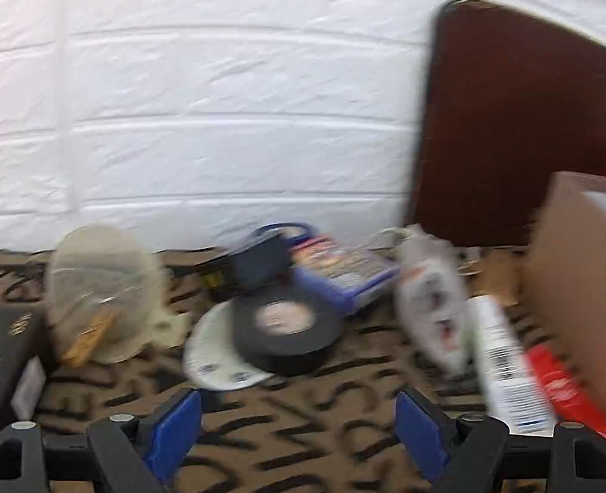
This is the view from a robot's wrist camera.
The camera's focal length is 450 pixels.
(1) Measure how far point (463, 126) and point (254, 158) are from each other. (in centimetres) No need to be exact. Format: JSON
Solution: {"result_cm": 19}
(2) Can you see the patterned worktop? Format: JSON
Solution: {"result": true}
